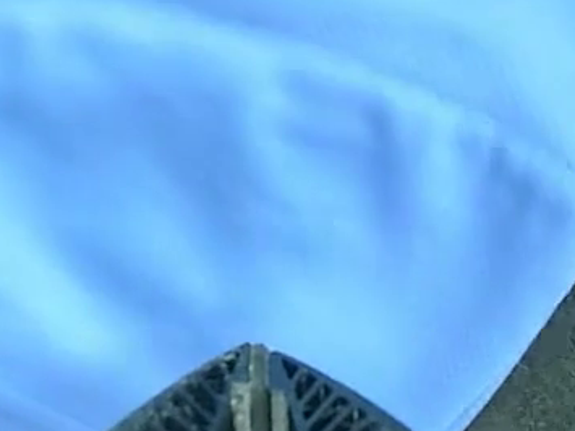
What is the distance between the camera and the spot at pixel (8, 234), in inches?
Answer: 5.8 inches
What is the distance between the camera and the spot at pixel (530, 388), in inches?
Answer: 6.1 inches
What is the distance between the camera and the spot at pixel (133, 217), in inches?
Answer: 5.8 inches
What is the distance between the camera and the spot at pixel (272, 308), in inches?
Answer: 5.8 inches
